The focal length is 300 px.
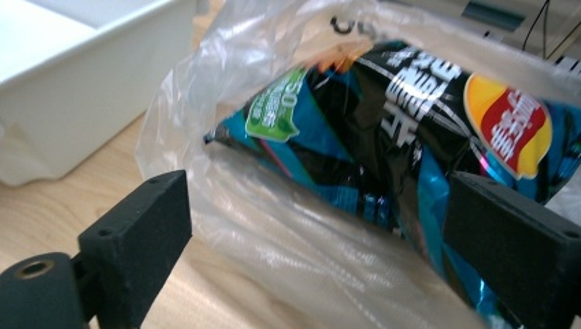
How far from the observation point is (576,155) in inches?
6.52

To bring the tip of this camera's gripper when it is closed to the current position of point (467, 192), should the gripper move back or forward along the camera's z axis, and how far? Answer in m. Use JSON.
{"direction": "back", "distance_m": 0.029}

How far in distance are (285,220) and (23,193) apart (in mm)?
159

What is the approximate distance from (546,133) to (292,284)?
0.494ft

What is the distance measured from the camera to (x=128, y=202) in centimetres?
7.3

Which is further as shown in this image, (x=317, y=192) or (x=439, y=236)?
(x=317, y=192)

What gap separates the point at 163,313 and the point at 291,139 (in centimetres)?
11.6

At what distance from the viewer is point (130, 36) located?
18.2 cm

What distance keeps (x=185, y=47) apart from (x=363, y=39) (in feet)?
0.537

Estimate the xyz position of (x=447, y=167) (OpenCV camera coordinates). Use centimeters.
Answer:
(7.0, 0.2, 13.2)

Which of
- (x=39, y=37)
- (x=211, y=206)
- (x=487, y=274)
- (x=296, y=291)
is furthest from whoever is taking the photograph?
(x=39, y=37)

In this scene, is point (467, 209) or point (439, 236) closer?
point (467, 209)

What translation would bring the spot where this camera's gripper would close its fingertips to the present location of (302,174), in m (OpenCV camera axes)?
(-0.001, 0.000, 0.078)

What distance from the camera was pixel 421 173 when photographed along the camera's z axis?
140 mm

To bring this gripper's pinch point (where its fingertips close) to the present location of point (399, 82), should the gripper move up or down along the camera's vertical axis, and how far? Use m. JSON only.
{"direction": "up", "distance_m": 0.045}

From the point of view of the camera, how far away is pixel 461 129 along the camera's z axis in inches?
5.05

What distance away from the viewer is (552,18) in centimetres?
109.6

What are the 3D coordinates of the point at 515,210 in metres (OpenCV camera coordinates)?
(0.053, 0.011, 0.069)

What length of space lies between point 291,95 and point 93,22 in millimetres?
250

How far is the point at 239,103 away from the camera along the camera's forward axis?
0.655 feet

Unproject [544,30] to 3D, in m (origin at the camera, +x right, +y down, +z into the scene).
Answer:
(0.971, -0.509, 1.129)

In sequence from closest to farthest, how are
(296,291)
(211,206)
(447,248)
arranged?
(447,248)
(296,291)
(211,206)

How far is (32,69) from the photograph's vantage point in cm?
13.5

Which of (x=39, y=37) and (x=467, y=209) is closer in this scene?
(x=467, y=209)

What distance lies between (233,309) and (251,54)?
151 millimetres

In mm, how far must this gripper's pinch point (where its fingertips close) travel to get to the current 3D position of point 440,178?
63

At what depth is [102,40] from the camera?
163 mm
